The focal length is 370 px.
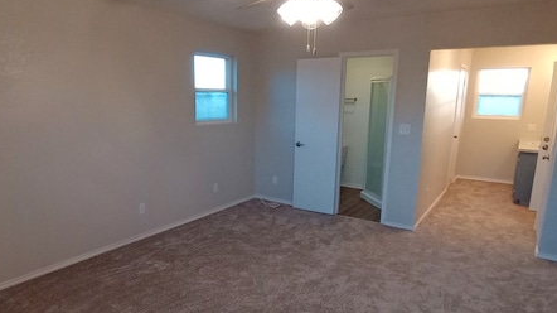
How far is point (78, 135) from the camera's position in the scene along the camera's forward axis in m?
3.21

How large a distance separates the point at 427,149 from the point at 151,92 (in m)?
3.33

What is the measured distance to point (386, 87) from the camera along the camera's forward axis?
538 cm

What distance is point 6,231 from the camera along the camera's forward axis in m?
2.75

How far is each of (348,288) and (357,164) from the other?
3.67m

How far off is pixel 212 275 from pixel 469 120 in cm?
604

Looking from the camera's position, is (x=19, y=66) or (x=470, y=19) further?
(x=470, y=19)

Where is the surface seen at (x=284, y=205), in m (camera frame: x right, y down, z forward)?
(0.07, 0.72, 5.34)

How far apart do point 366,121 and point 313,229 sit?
104 inches

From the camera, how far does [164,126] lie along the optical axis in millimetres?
4044

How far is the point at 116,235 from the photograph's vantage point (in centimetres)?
362

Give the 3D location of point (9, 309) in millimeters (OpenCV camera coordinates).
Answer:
(-1974, 1122, 2465)

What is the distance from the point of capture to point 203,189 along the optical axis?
15.3 feet

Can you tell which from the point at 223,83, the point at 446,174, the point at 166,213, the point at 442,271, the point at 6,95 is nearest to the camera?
the point at 6,95

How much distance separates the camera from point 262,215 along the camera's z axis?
15.9ft

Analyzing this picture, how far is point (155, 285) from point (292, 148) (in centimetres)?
290

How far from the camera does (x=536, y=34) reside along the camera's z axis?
3.70 metres

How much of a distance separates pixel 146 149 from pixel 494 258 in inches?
147

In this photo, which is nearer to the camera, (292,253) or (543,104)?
(292,253)

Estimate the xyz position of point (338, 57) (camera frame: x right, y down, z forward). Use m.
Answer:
(0.72, -1.22, 4.69)

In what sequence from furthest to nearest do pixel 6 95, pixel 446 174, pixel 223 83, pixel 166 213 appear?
pixel 446 174 > pixel 223 83 > pixel 166 213 > pixel 6 95

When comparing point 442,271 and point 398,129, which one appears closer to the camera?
point 442,271

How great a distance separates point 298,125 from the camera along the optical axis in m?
5.08
